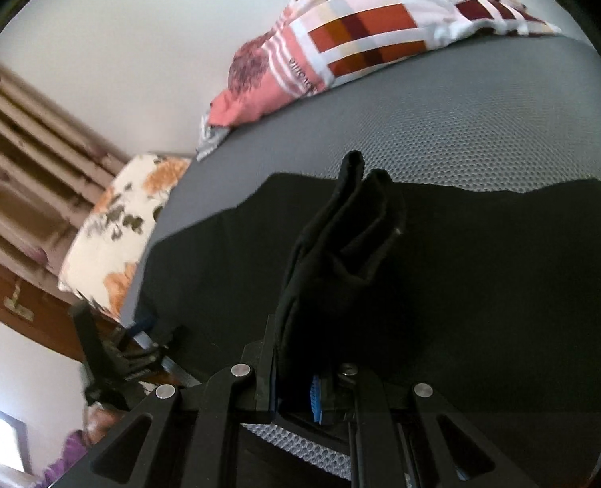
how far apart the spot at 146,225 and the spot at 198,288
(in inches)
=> 21 inches
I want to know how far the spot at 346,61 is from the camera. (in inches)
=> 12 inches
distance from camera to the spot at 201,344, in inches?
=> 10 inches
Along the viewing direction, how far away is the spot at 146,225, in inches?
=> 26 inches
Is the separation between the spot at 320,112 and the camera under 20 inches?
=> Yes
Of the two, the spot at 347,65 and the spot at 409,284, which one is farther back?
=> The spot at 347,65
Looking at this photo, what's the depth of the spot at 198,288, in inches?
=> 11 inches
